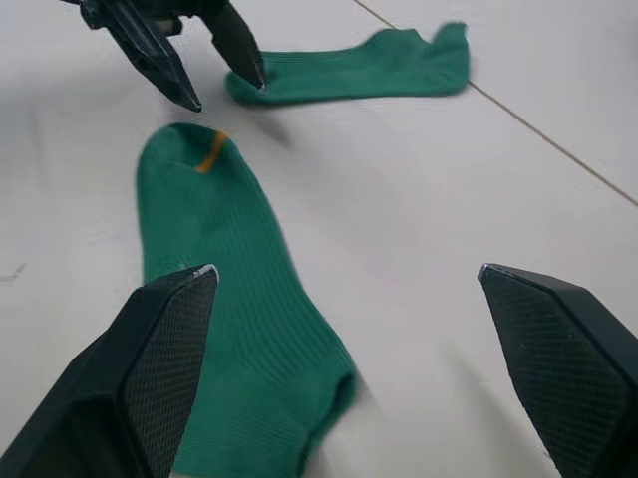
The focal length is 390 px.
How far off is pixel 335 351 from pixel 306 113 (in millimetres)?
190

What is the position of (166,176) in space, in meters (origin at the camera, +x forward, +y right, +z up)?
(0.235, -0.091, 0.037)

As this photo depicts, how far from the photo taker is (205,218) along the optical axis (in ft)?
0.72

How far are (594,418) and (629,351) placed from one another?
1.2 centimetres

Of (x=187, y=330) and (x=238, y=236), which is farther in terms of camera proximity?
(x=238, y=236)

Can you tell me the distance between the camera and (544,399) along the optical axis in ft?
0.24

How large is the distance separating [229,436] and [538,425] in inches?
4.49

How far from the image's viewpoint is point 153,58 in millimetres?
196

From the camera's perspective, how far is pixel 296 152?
10.48 inches

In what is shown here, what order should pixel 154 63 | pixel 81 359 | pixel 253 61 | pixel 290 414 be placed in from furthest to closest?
1. pixel 253 61
2. pixel 154 63
3. pixel 290 414
4. pixel 81 359

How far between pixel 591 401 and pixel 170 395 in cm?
7.2

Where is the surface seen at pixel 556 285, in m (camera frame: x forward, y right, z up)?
(0.076, 0.047, -0.009)

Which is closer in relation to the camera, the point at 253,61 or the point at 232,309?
the point at 232,309

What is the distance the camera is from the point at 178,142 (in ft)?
0.83

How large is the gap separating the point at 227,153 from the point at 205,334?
0.575ft

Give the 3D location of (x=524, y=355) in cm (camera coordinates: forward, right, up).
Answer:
(8.1, 4.4, -2.5)

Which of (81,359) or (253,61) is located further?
(253,61)

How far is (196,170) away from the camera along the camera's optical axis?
24.2 cm

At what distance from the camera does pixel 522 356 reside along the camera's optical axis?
8.2cm

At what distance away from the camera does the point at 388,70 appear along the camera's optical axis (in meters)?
0.33

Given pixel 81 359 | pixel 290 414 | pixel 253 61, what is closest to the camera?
pixel 81 359

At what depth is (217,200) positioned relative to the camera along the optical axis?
0.23 m

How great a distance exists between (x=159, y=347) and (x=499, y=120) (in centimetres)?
29.8
